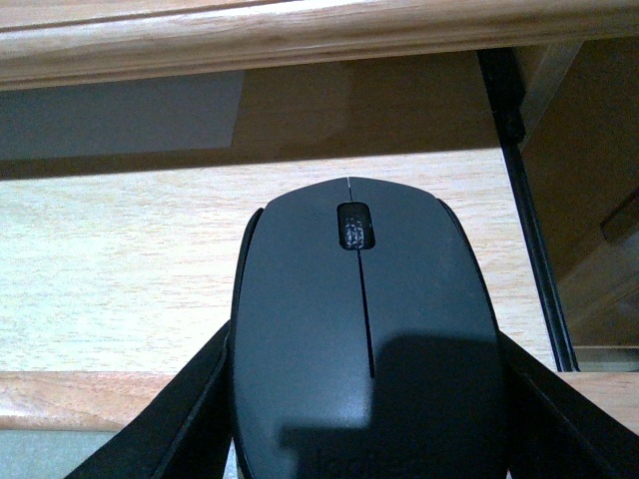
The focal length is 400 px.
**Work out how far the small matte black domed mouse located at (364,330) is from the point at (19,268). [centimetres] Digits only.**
19.1

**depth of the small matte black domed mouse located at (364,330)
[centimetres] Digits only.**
8.0

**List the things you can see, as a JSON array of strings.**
["black computer mouse", "dark gripper fingers", "open wooden drawer", "black drawer rail"]

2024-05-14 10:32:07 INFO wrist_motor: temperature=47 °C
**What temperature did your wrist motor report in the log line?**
The wrist motor reported a temperature of 47 °C.

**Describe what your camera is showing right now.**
A black computer mouse is held between dark gripper fingers above an open wooden drawer with a pale, empty-looking bottom.

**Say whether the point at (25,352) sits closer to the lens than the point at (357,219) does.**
No.

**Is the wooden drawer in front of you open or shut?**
The drawer is open.

